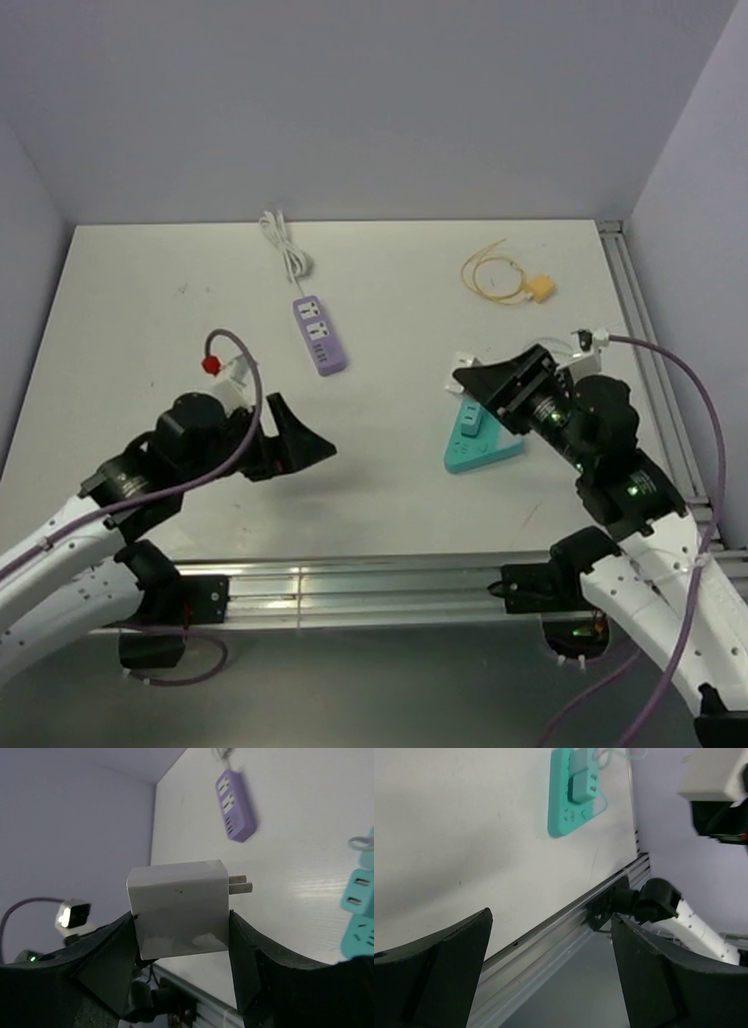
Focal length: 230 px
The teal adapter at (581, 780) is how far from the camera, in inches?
~13.7 in
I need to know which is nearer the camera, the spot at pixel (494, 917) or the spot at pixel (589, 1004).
The spot at pixel (494, 917)
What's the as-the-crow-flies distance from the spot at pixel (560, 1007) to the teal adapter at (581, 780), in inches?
~15.9 in
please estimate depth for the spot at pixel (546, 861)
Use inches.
~15.4 in
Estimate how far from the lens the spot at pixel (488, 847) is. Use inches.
~11.9 in
